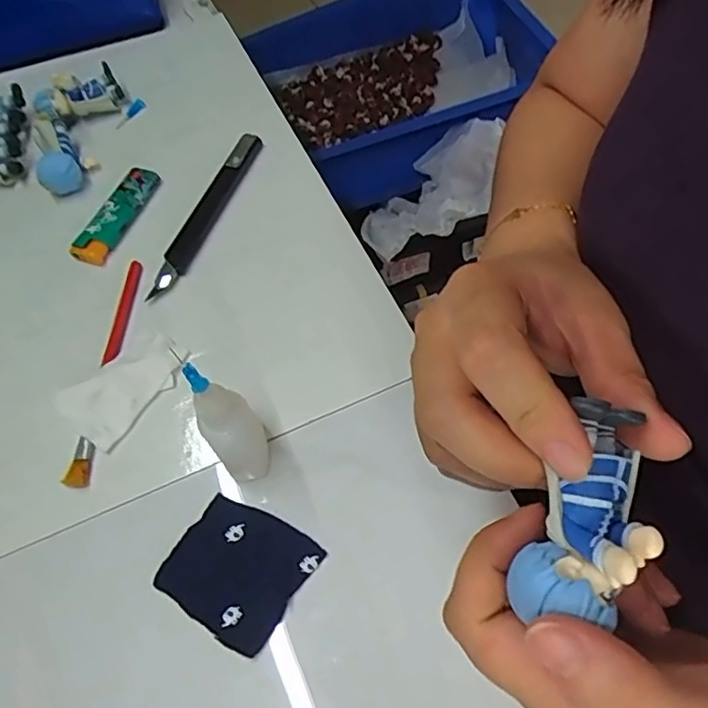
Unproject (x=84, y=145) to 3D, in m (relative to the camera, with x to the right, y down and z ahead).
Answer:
(-0.204, -0.158, 0.450)

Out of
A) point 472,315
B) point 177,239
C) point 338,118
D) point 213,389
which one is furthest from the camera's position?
point 338,118

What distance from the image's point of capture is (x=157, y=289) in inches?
14.14

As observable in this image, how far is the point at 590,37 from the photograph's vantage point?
30.9cm

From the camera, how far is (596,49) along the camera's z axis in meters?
0.30

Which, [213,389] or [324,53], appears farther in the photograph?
[324,53]

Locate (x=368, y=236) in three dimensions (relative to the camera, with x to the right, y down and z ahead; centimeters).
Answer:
(2.1, -17.6, 89.1)

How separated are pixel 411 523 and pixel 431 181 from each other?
28.94 inches

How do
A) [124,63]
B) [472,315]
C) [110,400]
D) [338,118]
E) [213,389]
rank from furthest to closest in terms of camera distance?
1. [338,118]
2. [124,63]
3. [110,400]
4. [213,389]
5. [472,315]

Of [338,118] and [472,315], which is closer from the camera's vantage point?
[472,315]

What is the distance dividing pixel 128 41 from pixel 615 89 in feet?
1.38

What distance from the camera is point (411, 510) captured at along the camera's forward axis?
0.929ft

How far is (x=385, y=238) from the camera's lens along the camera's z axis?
892 millimetres

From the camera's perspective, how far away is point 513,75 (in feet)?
3.40

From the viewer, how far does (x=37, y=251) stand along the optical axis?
386mm

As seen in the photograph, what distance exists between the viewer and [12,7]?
48.2 centimetres

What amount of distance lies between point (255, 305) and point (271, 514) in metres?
0.14

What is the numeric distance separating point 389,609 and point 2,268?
0.32 meters

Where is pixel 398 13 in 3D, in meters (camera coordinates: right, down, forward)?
(0.080, -0.618, 1.081)

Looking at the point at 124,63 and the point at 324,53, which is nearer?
the point at 124,63

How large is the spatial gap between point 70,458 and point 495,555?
0.23m

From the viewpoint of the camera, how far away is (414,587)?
0.868 ft

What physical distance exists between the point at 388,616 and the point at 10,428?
0.748 feet
